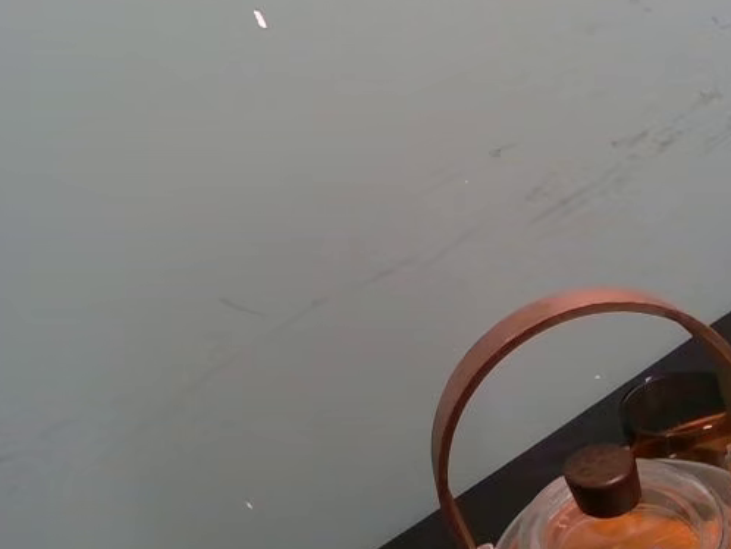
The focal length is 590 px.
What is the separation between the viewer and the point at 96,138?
0.36m

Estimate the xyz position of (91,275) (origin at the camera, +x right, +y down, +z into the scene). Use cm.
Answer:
(-17.1, 0.0, 37.9)

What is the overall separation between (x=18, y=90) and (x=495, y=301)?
33.6 cm

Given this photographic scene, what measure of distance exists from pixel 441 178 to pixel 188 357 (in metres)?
0.21

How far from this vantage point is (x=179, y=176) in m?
0.38

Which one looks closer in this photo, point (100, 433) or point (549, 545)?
point (549, 545)

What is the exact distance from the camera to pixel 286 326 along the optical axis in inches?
16.08

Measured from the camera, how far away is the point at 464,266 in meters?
0.42

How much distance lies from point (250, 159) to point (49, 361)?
7.15 inches

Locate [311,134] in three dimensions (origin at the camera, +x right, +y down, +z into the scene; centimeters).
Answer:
(-3.5, -9.2, 38.6)

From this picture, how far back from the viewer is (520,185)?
16.62 inches

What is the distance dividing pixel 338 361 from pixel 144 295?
0.448 ft

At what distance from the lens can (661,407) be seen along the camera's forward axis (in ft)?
1.09

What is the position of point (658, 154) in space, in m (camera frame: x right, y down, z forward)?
(0.231, -0.095, 0.441)

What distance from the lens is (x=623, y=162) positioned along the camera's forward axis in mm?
436

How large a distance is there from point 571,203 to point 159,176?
29.2 centimetres

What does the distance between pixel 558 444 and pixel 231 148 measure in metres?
0.32

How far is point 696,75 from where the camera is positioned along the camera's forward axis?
0.43m

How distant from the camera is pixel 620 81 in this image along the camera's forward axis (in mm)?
422
